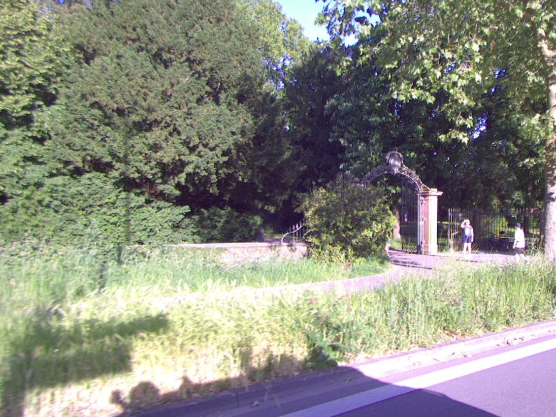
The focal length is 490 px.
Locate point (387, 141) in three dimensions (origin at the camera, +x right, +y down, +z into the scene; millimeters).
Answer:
(7465, -4370, 32542)

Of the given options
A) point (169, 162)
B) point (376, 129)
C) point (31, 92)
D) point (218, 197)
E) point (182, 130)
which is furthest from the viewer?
point (376, 129)

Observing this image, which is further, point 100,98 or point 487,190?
point 487,190

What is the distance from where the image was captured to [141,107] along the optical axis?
2110 centimetres

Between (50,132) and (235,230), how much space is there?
9564mm

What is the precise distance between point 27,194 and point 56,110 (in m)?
5.55

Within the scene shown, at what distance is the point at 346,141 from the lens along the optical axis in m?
40.0

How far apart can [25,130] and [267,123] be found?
10.8 meters

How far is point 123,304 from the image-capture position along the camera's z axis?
8.82m

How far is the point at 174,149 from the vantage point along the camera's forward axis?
2148 cm

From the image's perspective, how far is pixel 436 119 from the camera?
102 feet

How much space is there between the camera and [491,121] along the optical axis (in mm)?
44931

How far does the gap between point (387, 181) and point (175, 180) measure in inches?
598

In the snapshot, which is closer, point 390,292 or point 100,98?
point 390,292

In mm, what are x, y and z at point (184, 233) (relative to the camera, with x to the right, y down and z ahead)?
(-4819, 1295, 26630)

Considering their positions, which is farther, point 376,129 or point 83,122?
point 376,129

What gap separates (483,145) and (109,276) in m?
34.1

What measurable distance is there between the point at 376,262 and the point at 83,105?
14854mm

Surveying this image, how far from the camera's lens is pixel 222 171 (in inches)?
965

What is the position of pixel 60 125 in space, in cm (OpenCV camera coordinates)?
(-909, -335, 2215)

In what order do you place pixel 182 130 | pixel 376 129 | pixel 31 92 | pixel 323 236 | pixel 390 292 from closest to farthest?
pixel 390 292 → pixel 323 236 → pixel 182 130 → pixel 31 92 → pixel 376 129

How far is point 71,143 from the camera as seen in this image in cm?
2315

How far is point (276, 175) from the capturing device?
86.3 feet
